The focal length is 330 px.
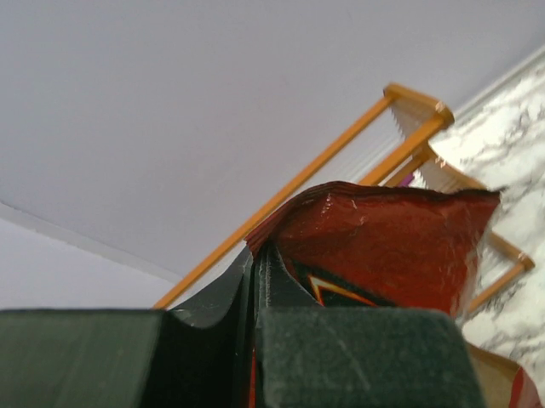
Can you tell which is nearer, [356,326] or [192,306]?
[356,326]

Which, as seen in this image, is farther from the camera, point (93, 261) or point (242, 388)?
point (93, 261)

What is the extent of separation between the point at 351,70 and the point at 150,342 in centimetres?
64.0

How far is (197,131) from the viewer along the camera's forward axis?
57.6 centimetres

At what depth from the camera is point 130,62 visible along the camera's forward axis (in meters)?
0.478

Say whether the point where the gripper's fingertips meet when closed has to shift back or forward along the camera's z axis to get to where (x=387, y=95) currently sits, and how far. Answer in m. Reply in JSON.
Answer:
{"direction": "forward", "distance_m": 0.287}

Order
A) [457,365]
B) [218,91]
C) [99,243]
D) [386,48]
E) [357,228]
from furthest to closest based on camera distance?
[99,243] > [386,48] > [218,91] > [357,228] > [457,365]

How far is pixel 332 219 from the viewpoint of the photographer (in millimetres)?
152

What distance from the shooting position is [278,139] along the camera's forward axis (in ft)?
2.086

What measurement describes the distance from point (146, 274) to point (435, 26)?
753 mm

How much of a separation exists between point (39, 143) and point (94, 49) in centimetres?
16.9

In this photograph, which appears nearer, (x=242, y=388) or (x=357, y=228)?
(x=242, y=388)

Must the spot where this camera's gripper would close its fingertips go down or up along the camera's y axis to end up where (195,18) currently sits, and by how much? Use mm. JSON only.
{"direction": "up", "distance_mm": 290}

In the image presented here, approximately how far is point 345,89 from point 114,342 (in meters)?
0.646

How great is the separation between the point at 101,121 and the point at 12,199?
7.96 inches

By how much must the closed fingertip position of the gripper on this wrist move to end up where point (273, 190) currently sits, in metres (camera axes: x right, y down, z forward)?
(0.003, -0.056, 0.561)

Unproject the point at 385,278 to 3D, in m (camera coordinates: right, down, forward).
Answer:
(0.054, 0.034, 0.164)

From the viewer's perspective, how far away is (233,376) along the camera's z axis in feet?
0.200

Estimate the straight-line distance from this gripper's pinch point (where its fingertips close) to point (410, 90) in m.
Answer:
0.342

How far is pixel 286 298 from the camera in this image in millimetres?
83

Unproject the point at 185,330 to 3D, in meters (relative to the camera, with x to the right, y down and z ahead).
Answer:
(-0.011, 0.014, 0.039)

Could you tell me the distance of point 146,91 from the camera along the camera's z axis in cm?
50.9

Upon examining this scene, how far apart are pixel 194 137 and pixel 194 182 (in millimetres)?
94

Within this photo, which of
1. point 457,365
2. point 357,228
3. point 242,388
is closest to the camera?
point 457,365

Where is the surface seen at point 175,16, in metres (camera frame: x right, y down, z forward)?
(-0.139, -0.269, 0.462)

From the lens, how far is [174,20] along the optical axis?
0.465 m

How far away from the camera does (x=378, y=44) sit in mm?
582
